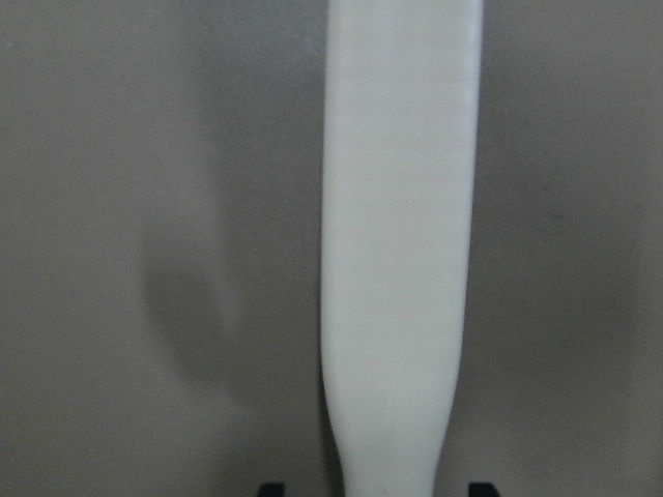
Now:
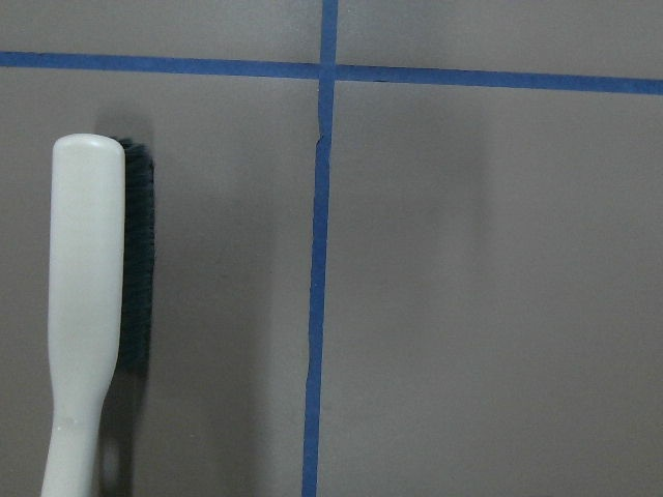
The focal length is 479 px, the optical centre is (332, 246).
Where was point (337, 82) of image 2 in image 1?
out of view
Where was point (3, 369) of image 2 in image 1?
[165, 390]
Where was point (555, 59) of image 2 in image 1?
out of view
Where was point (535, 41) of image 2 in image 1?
out of view
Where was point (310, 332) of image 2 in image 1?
out of view
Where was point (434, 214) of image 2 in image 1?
out of view
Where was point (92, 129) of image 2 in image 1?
out of view
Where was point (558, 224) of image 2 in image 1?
out of view
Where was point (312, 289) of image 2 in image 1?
out of view
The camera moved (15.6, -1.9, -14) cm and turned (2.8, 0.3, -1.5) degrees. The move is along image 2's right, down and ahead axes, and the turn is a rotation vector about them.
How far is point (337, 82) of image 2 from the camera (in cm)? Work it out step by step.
Match in image 1: out of view, so can't triangulate
Depth by eye ≈ 31.7 cm
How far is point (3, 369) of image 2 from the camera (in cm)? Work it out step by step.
Match in image 1: (165, 390)
Lens distortion: small
With the camera's turn undone = (165, 390) rotated by (-2.8, -0.3, 1.5) degrees = (155, 412)
Shift in x = 155 - 3 = 152 px
Pixels from centre = 155 - 332 = -177 px
Depth = (focal length × move right - pixels from centre × move ahead) / shift = (479 × 15.6 - (-177) × (-14)) / 152 = (7472.4 - 2478) / 152 = 4994.4 / 152 = 32.9 cm
